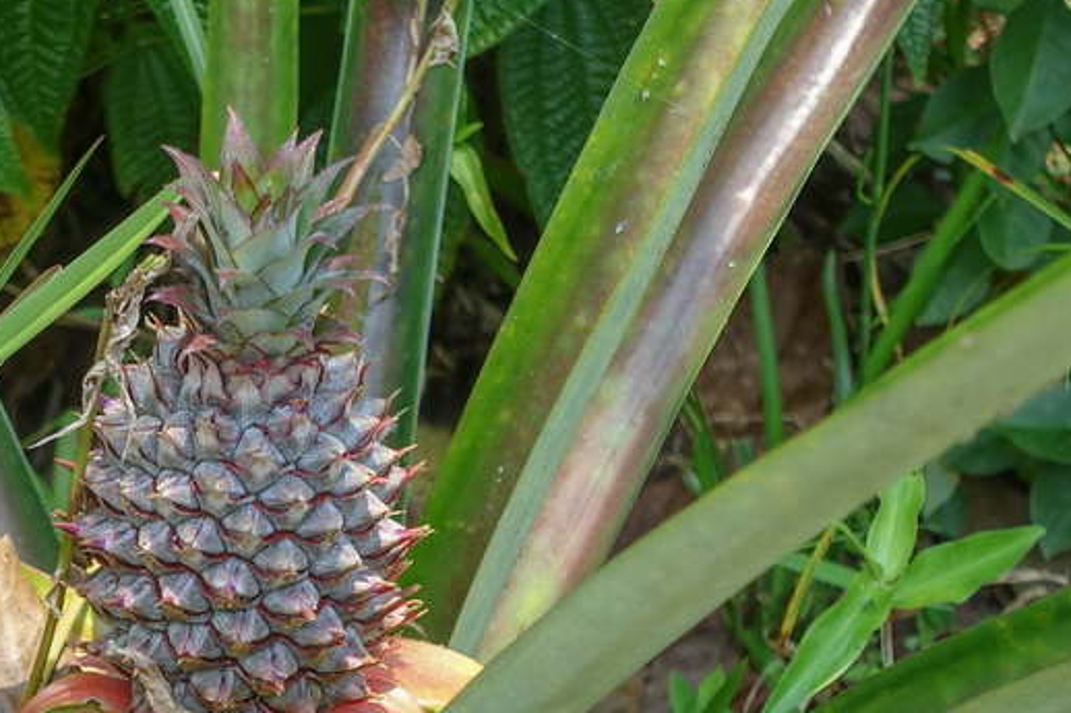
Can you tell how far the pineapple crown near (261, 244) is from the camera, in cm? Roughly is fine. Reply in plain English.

The estimated depth of the pineapple crown near (261, 244) from the camera is 74cm.

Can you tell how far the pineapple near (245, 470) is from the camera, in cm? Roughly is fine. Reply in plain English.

The estimated depth of the pineapple near (245, 470) from the camera is 75cm.

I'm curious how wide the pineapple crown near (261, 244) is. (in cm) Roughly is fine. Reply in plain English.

Measured across, the pineapple crown near (261, 244) comes to 7cm.

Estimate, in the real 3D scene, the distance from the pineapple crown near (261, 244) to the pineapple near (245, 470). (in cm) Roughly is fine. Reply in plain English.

From the pineapple crown near (261, 244) to the pineapple near (245, 470) it is 7cm.

